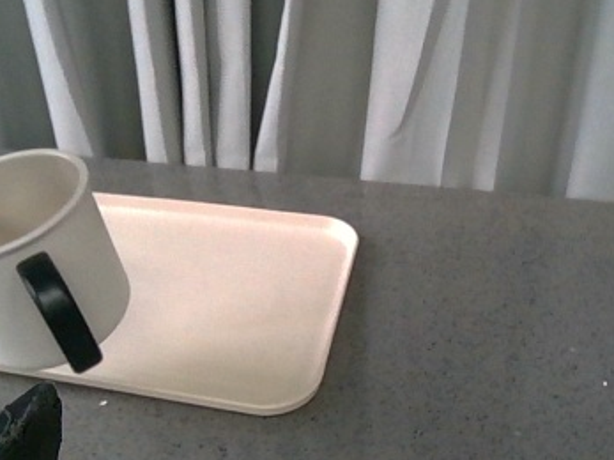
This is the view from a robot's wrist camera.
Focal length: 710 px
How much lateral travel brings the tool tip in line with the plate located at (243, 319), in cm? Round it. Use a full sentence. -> Compared with the fingertips, the plate located at (243, 319) sits off to the side by 5 centimetres left.
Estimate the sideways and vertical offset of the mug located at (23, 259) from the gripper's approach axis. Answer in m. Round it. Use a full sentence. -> The sideways and vertical offset from the gripper's axis to the mug located at (23, 259) is 0.14 metres left and 0.10 metres down.
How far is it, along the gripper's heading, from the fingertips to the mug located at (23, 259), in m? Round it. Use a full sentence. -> For the fingertips to be even with the mug located at (23, 259), the arm must advance 0.22 metres.
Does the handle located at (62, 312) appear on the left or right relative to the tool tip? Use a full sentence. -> Horizontally, the handle located at (62, 312) is offset from the gripper to the left.
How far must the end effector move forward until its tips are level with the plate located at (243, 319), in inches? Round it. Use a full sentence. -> The approach depth from the fingertips to the plate located at (243, 319) is about 13 inches.
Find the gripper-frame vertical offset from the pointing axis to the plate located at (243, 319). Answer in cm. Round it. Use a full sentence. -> The TCP, moving up or down in the tool frame to center on the plate located at (243, 319), needs to go 22 centimetres down.
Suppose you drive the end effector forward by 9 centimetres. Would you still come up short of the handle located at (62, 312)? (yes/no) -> Yes.
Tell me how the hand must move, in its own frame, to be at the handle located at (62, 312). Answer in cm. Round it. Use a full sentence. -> The fingertips will meet the handle located at (62, 312) after a gripper-frame move of 12 centimetres left, 13 centimetres down and 20 centimetres forward.
